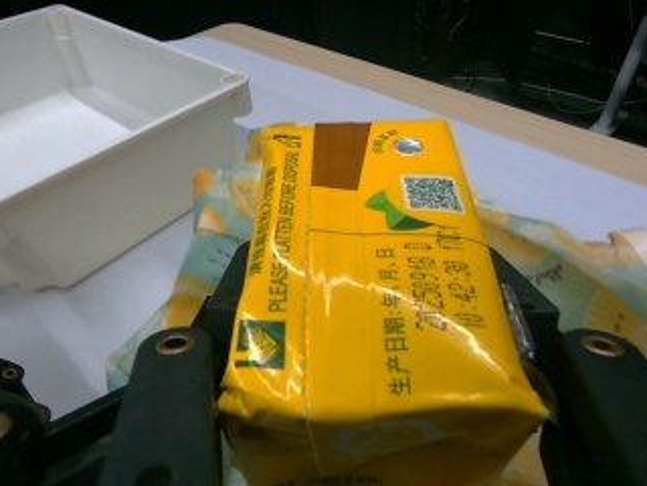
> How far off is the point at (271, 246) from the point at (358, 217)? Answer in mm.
Approximately 17 millimetres
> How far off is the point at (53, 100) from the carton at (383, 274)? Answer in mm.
Approximately 514 millimetres
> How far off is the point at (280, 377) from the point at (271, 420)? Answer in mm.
Approximately 6 millimetres
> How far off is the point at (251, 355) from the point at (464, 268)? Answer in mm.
Approximately 38 millimetres
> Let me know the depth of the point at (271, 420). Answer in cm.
Approximately 6 centimetres
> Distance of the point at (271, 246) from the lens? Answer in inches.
Approximately 3 inches
